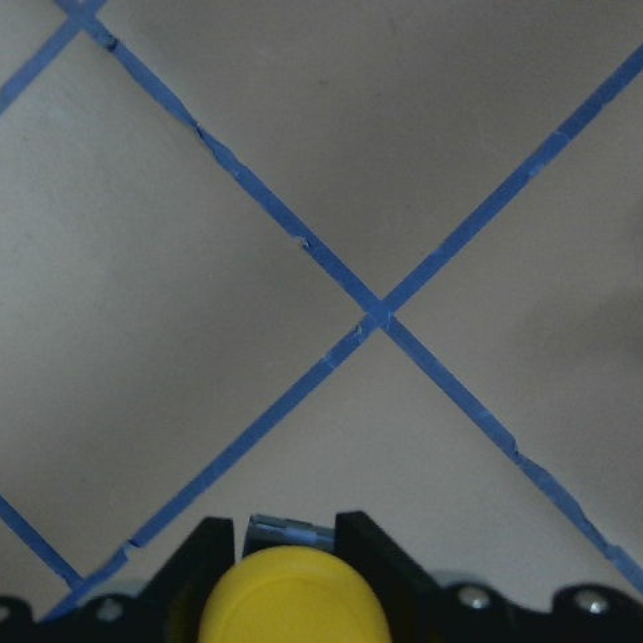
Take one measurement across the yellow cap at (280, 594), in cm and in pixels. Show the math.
Real span ≈ 3.1 cm
Edge pixels: (210, 594), (374, 594)
Apparent span = 374 - 210 = 164 px
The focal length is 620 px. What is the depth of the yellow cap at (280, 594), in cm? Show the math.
Depth = focal length * real span / apparent span = 620 * 3.1 / 164 = 11.7 cm
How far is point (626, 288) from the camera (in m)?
0.340
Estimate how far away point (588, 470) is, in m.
0.349
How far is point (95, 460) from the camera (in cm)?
37.1
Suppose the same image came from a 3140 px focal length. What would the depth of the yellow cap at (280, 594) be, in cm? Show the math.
Depth = focal length * real span / apparent span = 3140 * 3.1 / 164 = 59.4 cm
